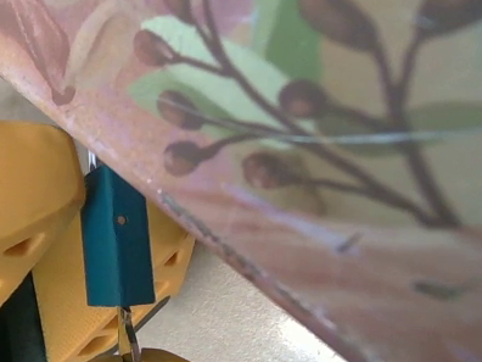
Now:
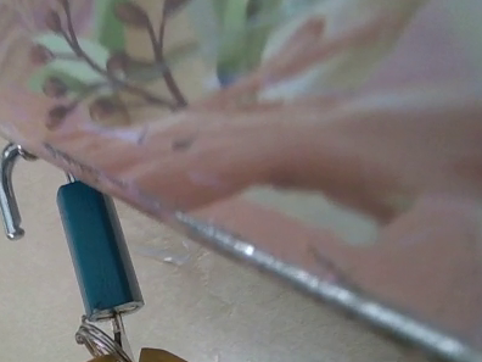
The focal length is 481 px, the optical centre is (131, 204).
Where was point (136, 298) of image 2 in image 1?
moved
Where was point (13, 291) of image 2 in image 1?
hidden
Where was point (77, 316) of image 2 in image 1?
out of view
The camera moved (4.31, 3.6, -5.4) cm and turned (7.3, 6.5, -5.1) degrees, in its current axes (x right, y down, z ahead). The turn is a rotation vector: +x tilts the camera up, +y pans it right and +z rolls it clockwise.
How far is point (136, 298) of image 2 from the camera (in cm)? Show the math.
Same point in image 1: it moved, so can't triangulate
Depth: about 8.6 cm
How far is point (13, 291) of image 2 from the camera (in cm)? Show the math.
Same point in image 1: hidden, so can't triangulate
Depth: about 21.2 cm
